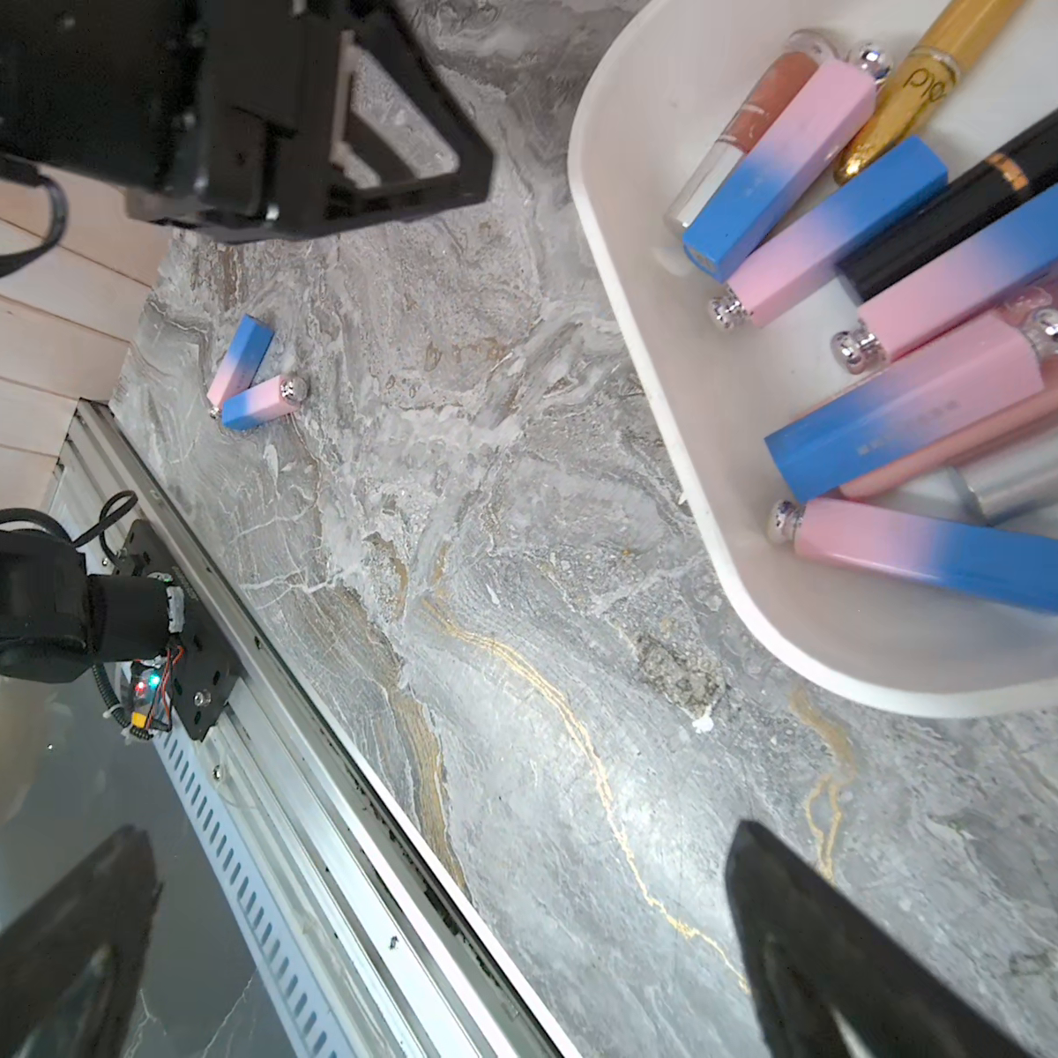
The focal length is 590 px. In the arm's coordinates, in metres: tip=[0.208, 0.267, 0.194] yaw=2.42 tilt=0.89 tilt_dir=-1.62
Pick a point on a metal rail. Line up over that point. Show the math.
Metal rail: at (272, 731)
Going straight down, the gripper lands at: (727, 733)
Gap right in the image ≈ -0.289 m
Gap up in the image ≈ -0.024 m
Image right, in the arm's axes = (cos(yaw), sin(yaw)) = (cos(2.42), sin(2.42)) = (-0.751, 0.661)
Image up, in the arm's axes = (-sin(yaw), cos(yaw)) = (-0.661, -0.751)
Move = gap right · image right + gap up · image up = -0.289 · (-0.751, 0.661) + (-0.024) · (-0.661, -0.751) = (0.233, -0.173) m
Target = tip + move = (0.208, 0.267) + (0.233, -0.173) = (0.441, 0.094) m
Length of the move = √(0.233² + (-0.173)²) = 0.290 m
Lined up before the move (within 0.02 m)? 0.290 ≥ 0.02, so no
